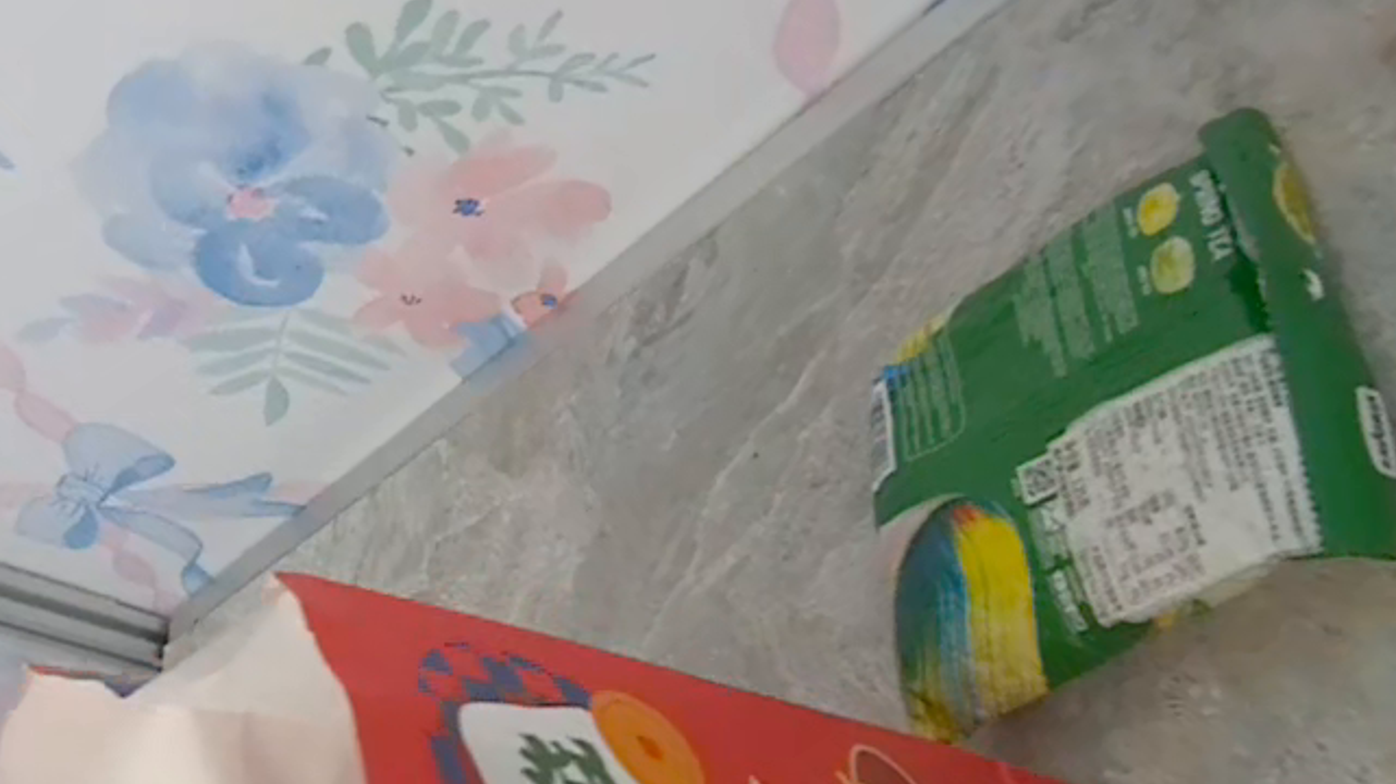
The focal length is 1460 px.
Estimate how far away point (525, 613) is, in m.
0.65
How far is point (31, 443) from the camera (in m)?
0.83
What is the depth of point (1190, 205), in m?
0.41
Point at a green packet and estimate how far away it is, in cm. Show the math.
Position in the image: (1137, 427)
Opposite edges: (873, 515), (1347, 321)
Size in pixels = sqrt((1347 - 873)^2 + (515 - 321)^2) = 512 px
True size: about 13.6 cm
Distance = focal length * true size / size in pixels = 1460 * 13.6 / 512 = 38.8 cm
